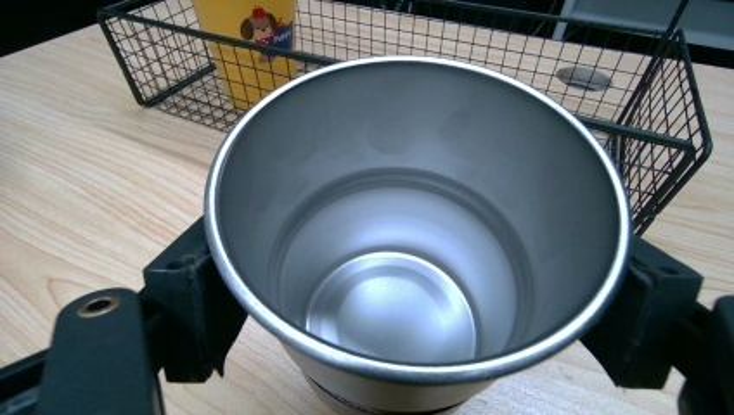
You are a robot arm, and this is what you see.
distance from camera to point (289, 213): 0.098 meters.
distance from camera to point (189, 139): 0.288 meters.
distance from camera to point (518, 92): 0.086 meters.
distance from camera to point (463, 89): 0.092 meters.
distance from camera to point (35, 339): 0.177 meters.
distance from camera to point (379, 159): 0.109 meters.
